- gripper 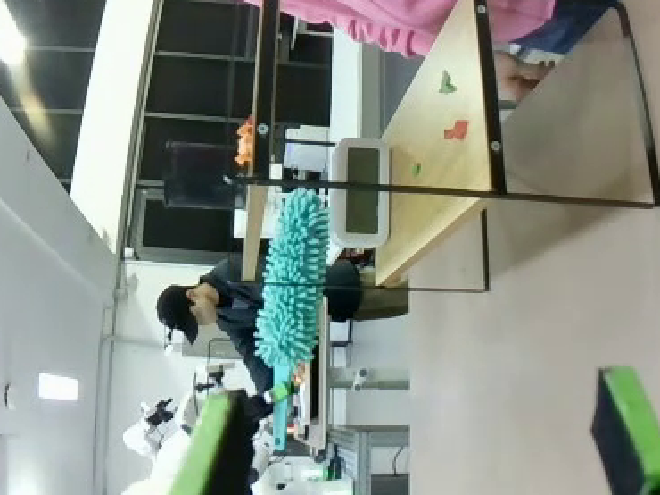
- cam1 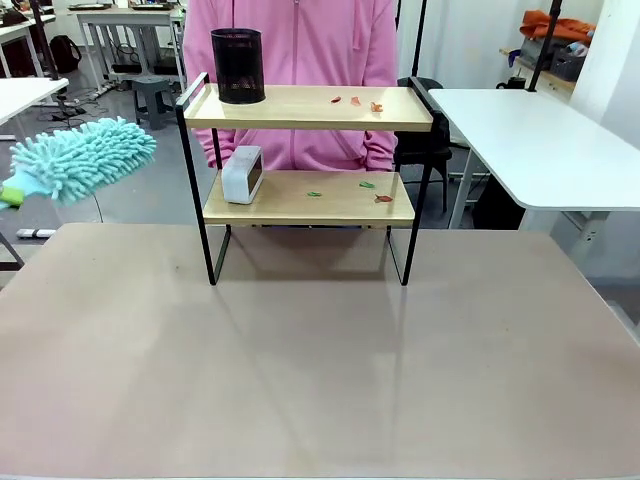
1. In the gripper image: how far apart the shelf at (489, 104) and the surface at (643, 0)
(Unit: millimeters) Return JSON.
{"value_mm": 217}
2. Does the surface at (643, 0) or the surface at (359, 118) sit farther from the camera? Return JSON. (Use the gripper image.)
{"value": "surface at (359, 118)"}
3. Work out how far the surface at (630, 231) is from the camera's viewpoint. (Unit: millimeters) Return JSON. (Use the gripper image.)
{"value_mm": 567}
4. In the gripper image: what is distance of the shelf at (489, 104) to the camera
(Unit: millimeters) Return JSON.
{"value_mm": 493}
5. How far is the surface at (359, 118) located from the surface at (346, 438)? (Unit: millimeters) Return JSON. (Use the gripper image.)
{"value_mm": 1508}
